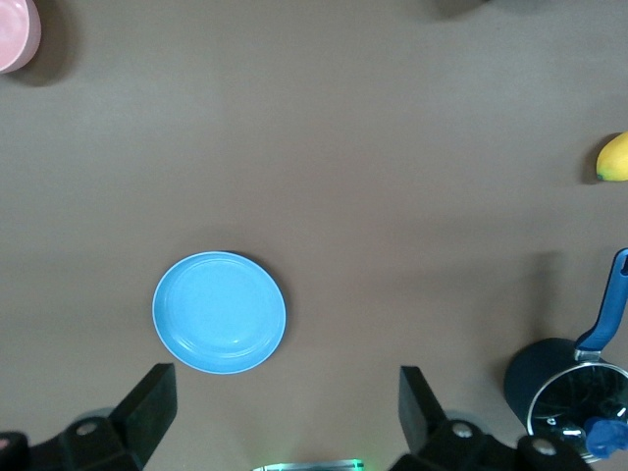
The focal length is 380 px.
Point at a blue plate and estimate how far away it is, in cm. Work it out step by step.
Position in the image: (219, 306)
Edges: (153, 312), (285, 312)
Size in pixels = 285 - 153 = 132 px
Actual size ~ 19.8 cm
Distance = focal length * actual size / size in pixels = 380 * 19.8 / 132 = 57.0 cm
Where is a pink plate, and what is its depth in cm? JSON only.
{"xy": [21, 26], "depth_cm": 47.8}
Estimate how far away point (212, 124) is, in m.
0.523
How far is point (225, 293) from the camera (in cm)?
57.7
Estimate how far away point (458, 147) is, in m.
0.537
